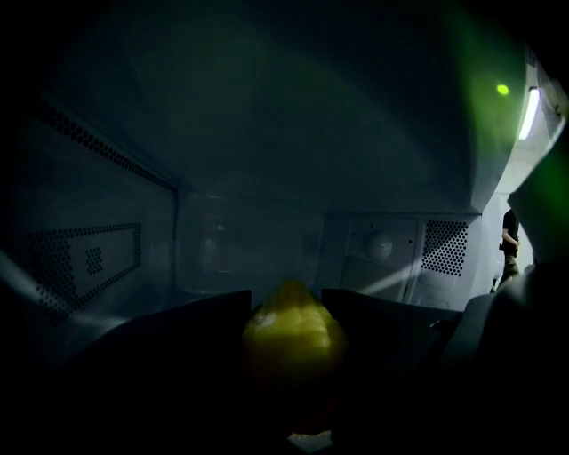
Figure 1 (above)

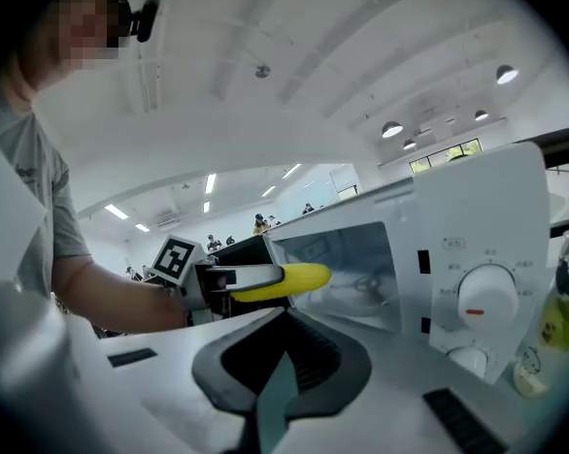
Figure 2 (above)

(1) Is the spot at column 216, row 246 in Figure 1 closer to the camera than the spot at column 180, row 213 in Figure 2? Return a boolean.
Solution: True
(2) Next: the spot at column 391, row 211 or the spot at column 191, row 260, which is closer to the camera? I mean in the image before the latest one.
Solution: The spot at column 391, row 211
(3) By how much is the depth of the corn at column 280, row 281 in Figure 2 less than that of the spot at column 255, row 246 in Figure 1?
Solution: 2.1 in
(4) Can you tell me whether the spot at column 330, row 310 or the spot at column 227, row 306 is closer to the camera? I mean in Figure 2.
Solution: The spot at column 227, row 306
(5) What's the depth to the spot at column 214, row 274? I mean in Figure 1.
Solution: About 8.5 in
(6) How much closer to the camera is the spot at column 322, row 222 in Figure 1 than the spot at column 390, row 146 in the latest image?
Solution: 165.5 in
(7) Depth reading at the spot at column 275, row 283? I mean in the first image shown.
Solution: About 10.0 in
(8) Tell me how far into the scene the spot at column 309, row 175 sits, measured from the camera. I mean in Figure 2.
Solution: About 212.6 in
